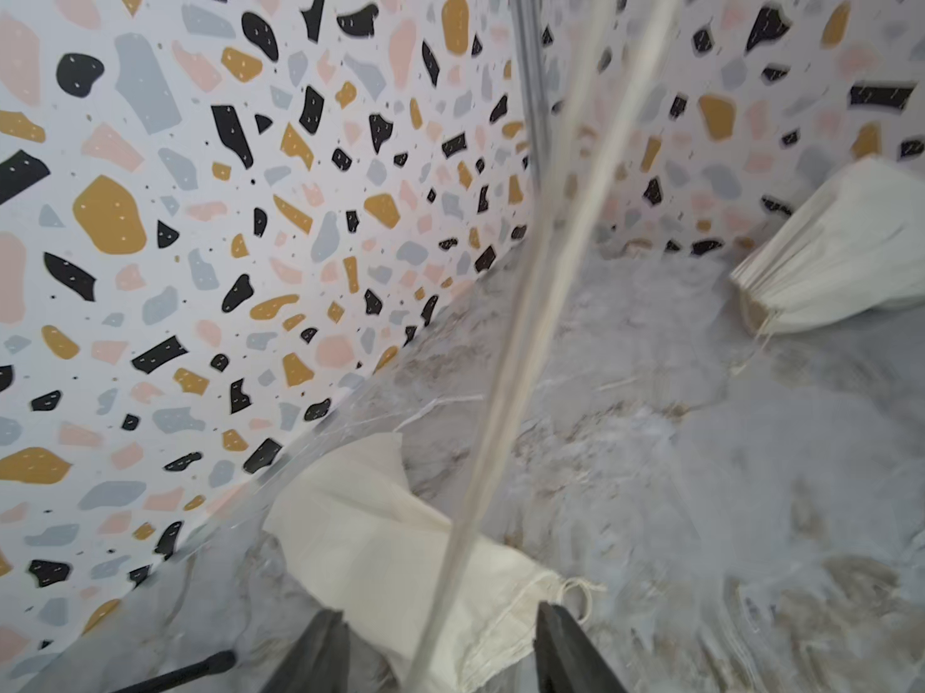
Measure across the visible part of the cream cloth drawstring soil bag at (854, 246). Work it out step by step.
True span ≈ 14.8 cm
Opposite edges: (838, 172), (869, 308)
Apparent span = √((869 - 838)² + (308 - 172)²) = 139 px
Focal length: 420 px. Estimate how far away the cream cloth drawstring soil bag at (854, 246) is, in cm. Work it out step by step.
Depth = focal length · true span / apparent span = 420 · 14.8 / 139 = 44.7 cm
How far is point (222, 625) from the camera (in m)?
0.46
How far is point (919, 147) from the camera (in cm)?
45.4
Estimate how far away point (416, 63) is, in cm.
55.7
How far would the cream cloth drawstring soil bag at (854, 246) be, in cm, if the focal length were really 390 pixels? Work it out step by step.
Depth = focal length · true span / apparent span = 390 · 14.8 / 139 = 41.5 cm
